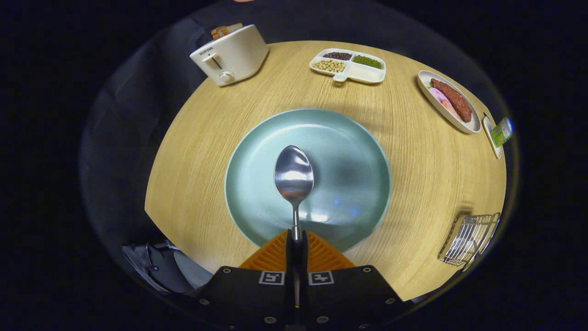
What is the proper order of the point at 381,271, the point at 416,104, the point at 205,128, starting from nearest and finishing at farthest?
the point at 381,271 < the point at 416,104 < the point at 205,128

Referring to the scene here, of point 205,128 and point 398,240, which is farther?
point 205,128

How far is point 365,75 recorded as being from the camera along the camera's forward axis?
0.733ft

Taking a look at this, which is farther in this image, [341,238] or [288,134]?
[288,134]

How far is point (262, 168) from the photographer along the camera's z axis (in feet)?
0.70

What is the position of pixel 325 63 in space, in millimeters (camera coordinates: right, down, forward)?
(63, -285, 254)

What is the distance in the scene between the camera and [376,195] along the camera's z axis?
16.2cm

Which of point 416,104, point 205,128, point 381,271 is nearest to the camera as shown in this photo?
point 381,271

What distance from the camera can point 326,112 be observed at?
18.9 cm

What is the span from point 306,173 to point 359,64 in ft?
1.04

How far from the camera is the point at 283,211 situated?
19.2 cm

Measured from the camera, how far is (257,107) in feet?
0.85

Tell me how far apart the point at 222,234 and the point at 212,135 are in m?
0.22

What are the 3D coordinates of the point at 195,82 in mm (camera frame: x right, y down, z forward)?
(-606, -603, 564)

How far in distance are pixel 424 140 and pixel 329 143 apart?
0.17 metres

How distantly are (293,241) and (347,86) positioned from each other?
30.3cm

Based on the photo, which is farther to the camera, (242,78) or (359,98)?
(242,78)

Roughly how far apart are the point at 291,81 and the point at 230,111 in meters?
0.15

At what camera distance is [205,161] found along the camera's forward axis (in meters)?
0.25

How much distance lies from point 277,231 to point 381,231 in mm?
139

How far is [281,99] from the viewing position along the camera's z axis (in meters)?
0.26

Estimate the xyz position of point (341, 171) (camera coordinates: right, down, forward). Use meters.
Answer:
(0.056, 0.000, 0.189)

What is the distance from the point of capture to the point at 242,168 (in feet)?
0.70
